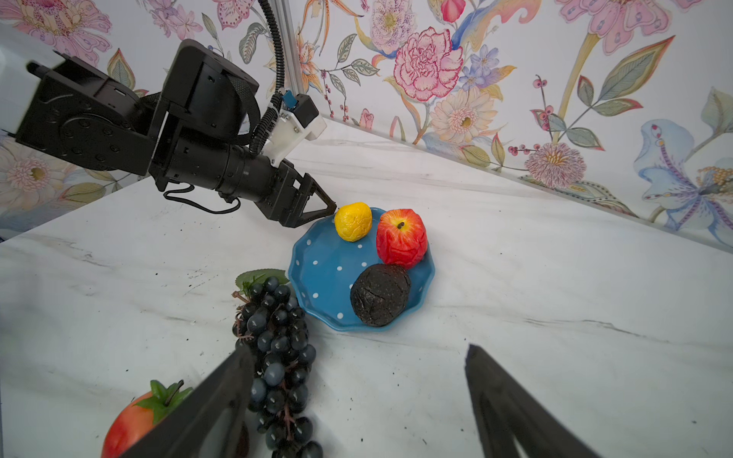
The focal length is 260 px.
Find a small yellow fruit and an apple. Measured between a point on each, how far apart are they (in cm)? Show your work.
Small yellow fruit: at (352, 220), depth ≈ 36.6 cm
Apple: at (401, 229), depth ≈ 31.7 cm
Gap in the image plane ≈ 6.2 cm
Depth gap = 36.6 - 31.7 = 4.9 cm
Distance = sqrt(gap in the image plane^2 + depth gap^2) = sqrt(6.2^2 + 4.9^2) = 7.9 cm
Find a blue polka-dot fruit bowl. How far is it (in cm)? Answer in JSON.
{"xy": [329, 261], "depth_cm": 37.2}
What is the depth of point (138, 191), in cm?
55.3
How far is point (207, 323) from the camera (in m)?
0.326
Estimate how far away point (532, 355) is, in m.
0.277
